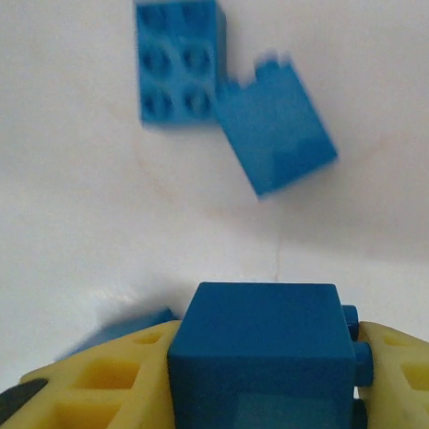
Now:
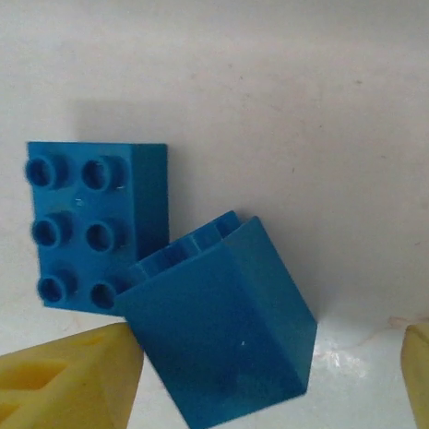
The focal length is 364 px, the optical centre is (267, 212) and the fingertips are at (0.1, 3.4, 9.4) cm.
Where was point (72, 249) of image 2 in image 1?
[168, 74]
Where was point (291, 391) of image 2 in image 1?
[323, 158]
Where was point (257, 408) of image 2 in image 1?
[299, 174]
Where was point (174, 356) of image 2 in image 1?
[248, 143]
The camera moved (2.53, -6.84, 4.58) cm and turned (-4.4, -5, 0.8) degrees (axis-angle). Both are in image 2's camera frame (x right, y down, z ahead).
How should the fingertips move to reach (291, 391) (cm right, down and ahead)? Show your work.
Match in image 1: (323, 158)
Lens distortion: small
Corrected for the turn = (323, 158) rotated by (4.4, 5, -0.8) degrees = (356, 127)
Disparity in y = 127 − 391 = -264 px
Pixels from centre = 127 − 212 = -85 px
Depth = (focal length × move down − pixels from centre × move ahead) / disparity = (364 × (-6.84) − (-85) × 4.58) / (-264) = (-2489.76 − (-389.3)) / (-264) = -2100.46 / (-264) = 8.0 cm
Right of the camera = (x − centre x) × depth / focal length = (291 − 267) × 8.0 / 364 = 0.5 cm
Down from the camera = (y − centre y) × depth / focal length = (391 − 212) × 8.0 / 364 = 3.9 cm
From the fingertips = (right, down, depth) − fingertips = (0.5, 3.9, 8.0) − (0.1, 3.4, 9.4) = (0.4, 0.5, -1.4) cm
Between the fingers? yes
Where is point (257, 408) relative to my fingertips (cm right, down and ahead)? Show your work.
Match in image 1: (299, 174)
Lens distortion: small
Corrected for the turn = (299, 174) rotated by (4.4, 5, -0.8) degrees = (331, 144)
Disparity in y = 144 − 408 = -264 px
Pixels from centre = 144 − 212 = -68 px
Depth = (focal length × move down − pixels from centre × move ahead) / disparity = (364 × (-6.84) − (-68) × 4.58) / (-264) = (-2489.76 − (-311.44)) / (-264) = -2178.32 / (-264) = 8.3 cm
Right of the camera = (x − centre x) × depth / focal length = (257 − 267) × 8.3 / 364 = -0.2 cm
Down from the camera = (y − centre y) × depth / focal length = (408 − 212) × 8.3 / 364 = 4.5 cm
From the fingertips = (right, down, depth) − fingertips = (-0.2, 4.5, 8.3) − (0.1, 3.4, 9.4) = (-0.3, 1.1, -1.1) cm
Between the fingers? yes
